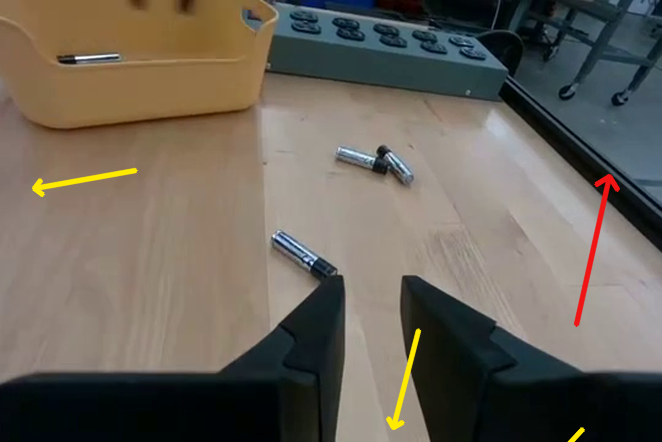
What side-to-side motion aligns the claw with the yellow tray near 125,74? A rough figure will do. 15 cm to the left
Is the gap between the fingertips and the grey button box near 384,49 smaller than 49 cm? Yes
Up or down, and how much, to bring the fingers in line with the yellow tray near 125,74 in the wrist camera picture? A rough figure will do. 6 cm up
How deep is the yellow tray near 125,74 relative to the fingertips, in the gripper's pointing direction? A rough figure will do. 19 cm
